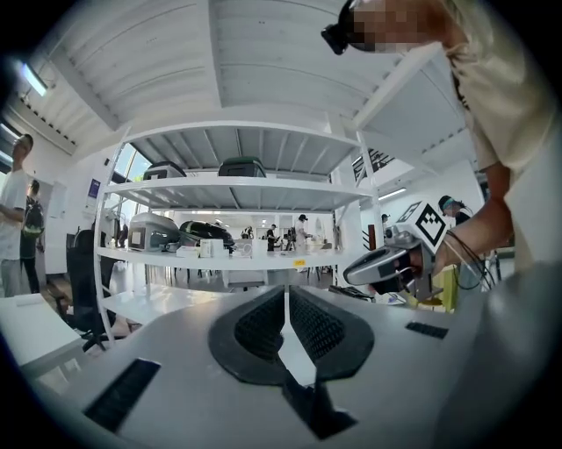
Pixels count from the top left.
### If I'm looking through this camera, how far away is point x=343, y=178?
1.32 metres

### What is the depth value of point x=186, y=119?
1.21 metres

### How far from point x=393, y=139 is point x=254, y=203?
2.77 metres

### Point x=254, y=162 and point x=393, y=139: which is further from the camera?
point x=393, y=139

